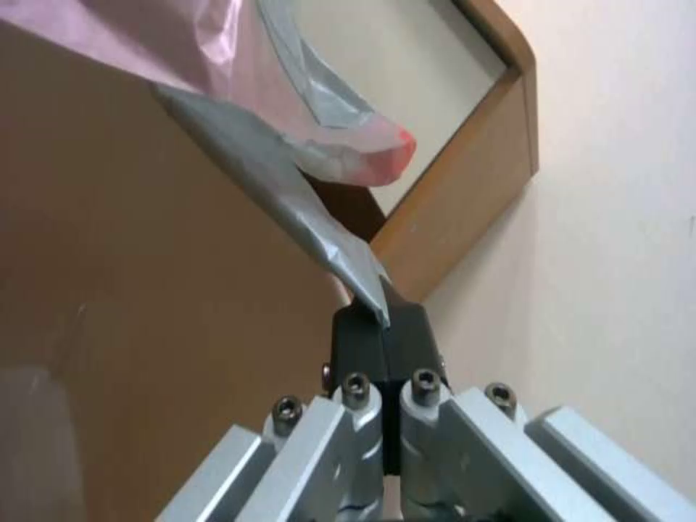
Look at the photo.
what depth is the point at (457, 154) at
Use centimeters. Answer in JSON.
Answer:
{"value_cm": 33.0}
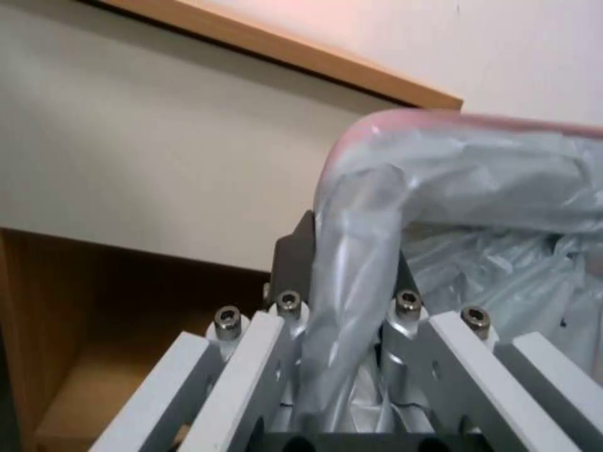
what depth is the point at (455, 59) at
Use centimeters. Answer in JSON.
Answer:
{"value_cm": 58.0}
